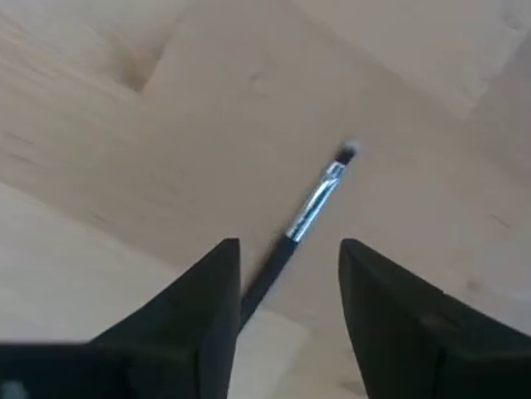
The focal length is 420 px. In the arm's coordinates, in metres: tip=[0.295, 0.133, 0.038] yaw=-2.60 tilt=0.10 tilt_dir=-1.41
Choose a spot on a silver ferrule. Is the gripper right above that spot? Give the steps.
Silver ferrule: at (304, 220)
Spot straight below the gripper: (280, 209)
Error right in the image ≈ 0.009 m
Error up in the image ≈ -0.004 m
Image right, in the arm's axes = (cos(yaw), sin(yaw)) = (cos(-2.60), sin(-2.60)) = (-0.857, -0.516)
Image up, in the arm's axes = (-sin(yaw), cos(yaw)) = (0.516, -0.857)
Move = error right · image right + error up · image up = 0.009 · (-0.857, -0.516) + (-0.004) · (0.516, -0.857) = (-0.010, -0.001) m
New position = tip + move = (0.295, 0.133) + (-0.010, -0.001) = (0.285, 0.132) m
Length of the move = √((-0.010)² + (-0.001)²) = 0.010 m
Lined up (within 0.02 m)? 0.010 < 0.02, so yes
